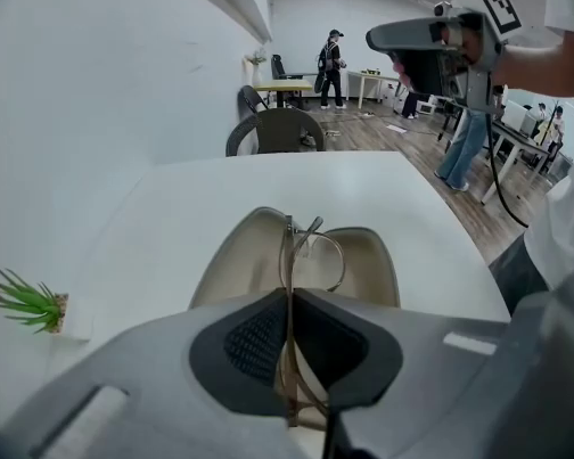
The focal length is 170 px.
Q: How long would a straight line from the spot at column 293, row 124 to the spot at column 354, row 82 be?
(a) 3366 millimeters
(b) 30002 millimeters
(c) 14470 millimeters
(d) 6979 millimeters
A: a
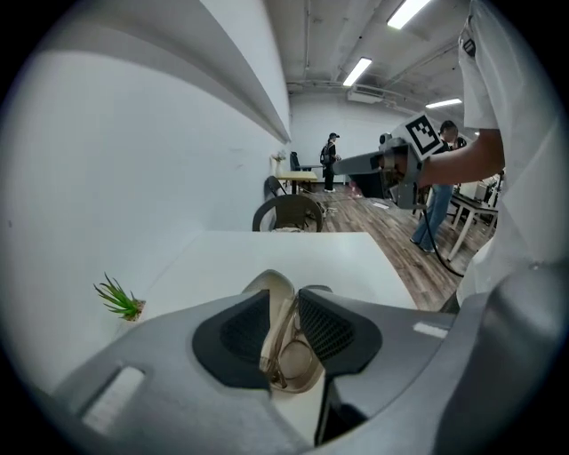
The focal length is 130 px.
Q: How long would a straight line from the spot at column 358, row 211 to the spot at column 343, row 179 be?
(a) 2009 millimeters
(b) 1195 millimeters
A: a
